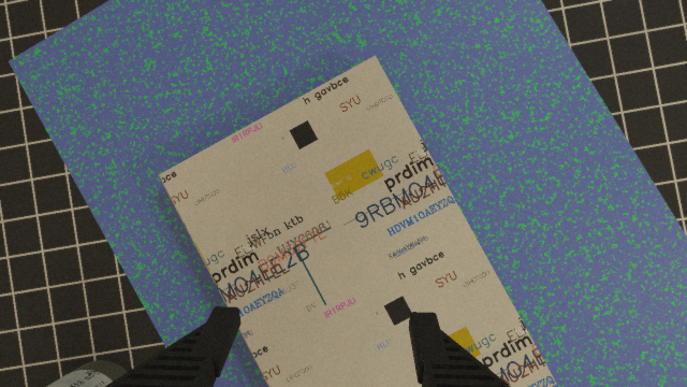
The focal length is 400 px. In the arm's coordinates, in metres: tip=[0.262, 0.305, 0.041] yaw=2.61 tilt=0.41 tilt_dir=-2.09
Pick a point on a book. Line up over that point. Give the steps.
Book: at (345, 243)
Spot straight below the gripper: (338, 270)
Gap right in the picture ≈ 0.004 m
Gap up in the picture ≈ 0.016 m
Picture right, in the arm's axes = (cos(yaw), sin(yaw)) = (cos(2.61), sin(2.61)) = (-0.862, 0.507)
Picture up, in the arm's axes = (-sin(yaw), cos(yaw)) = (-0.507, -0.862)
Move = gap right × picture right + gap up × picture up = 0.004 × (-0.862, 0.507) + 0.016 × (-0.507, -0.862) = (-0.012, -0.012) m
New position = tip + move = (0.262, 0.305) + (-0.012, -0.012) = (0.250, 0.293) m
Distance to move = √((-0.012)² + (-0.012)²) = 0.017 m
Lined up already (within 0.02 m)? 0.017 < 0.02, so yes
